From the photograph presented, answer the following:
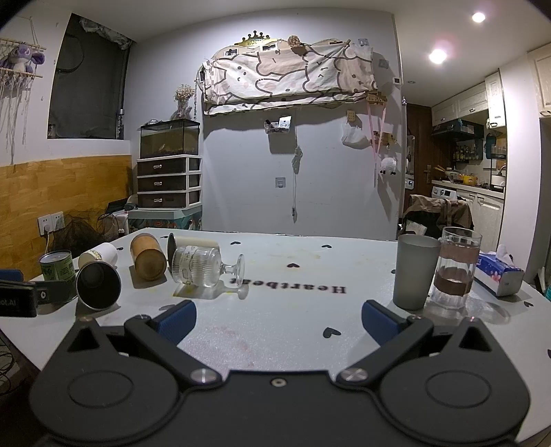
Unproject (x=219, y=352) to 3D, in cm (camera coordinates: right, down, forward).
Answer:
(-7.4, 13.9, 28.2)

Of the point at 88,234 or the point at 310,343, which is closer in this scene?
the point at 310,343

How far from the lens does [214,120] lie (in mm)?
1314

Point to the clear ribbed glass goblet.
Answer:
(201, 266)

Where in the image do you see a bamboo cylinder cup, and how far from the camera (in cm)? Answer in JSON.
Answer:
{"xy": [147, 260], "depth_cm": 44.9}

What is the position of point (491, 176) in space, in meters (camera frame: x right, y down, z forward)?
(1.886, -0.553, 1.668)

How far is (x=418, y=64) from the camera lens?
5.308ft

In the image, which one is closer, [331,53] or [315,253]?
[315,253]

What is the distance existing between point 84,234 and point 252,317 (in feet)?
3.247

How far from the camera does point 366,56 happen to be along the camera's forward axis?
1035 millimetres

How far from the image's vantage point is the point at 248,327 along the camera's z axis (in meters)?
0.336

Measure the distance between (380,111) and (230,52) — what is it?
0.913m

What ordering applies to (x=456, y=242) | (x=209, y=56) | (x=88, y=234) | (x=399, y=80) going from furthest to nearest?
(x=209, y=56), (x=399, y=80), (x=88, y=234), (x=456, y=242)

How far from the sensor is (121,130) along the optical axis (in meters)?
1.377

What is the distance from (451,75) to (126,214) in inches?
112.10

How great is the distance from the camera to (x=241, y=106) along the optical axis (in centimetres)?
123.3

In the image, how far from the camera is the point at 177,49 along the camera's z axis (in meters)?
1.215

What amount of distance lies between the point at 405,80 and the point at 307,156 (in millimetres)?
1866

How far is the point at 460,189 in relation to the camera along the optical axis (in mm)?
2201
